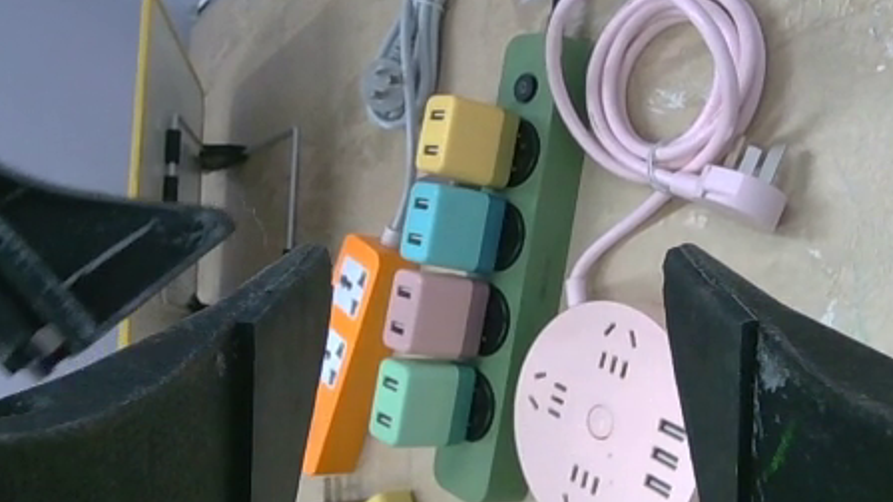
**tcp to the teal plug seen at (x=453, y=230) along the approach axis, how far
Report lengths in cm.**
14.3 cm

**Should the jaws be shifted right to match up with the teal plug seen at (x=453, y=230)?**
no

